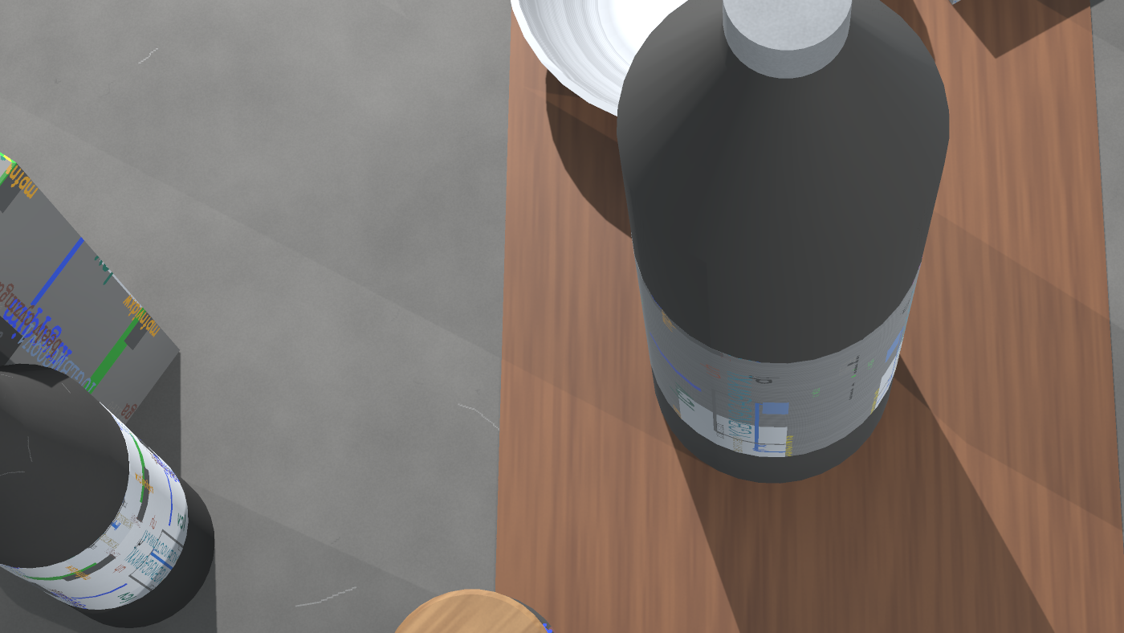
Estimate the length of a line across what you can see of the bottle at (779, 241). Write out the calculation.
Physical span ~ 8.1 cm
Edges: (633, 241), (925, 241)
Span in pixels = 925 - 633 = 292 px
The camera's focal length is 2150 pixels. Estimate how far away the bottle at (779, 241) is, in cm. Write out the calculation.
Distance = focal length * physical span / span in pixels = 2150 * 8.1 / 292 = 59.6 cm
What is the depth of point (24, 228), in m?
0.655
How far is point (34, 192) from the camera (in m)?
0.648
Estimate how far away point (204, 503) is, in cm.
79.3
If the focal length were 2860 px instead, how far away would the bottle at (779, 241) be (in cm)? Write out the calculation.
Distance = focal length * physical span / span in pixels = 2860 * 8.1 / 292 = 79.3 cm
